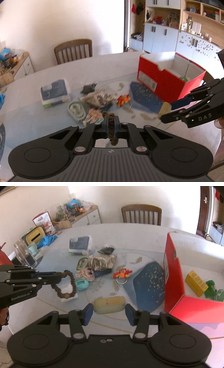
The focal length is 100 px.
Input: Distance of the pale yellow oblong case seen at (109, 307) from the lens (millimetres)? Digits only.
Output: 147
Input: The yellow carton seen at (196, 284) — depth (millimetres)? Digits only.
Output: 203
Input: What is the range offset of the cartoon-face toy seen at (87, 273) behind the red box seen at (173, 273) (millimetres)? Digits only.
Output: 120
